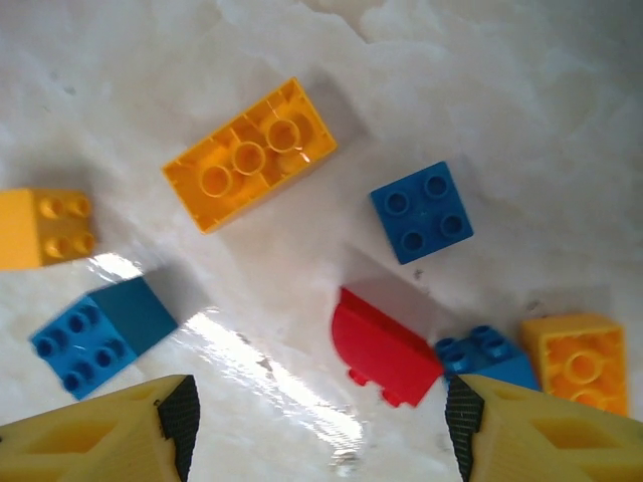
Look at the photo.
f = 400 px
How wide is the square four-stud blue brick at column 422, row 212, for grasping purposes? Tell me briefly. Answer: Probably around 0.031 metres.
I need the actual distance from the small blue brick at column 482, row 356 to the long orange brick at column 249, row 154, not the on-screen one. Tell me briefly. Answer: About 0.122 metres, straight-line.
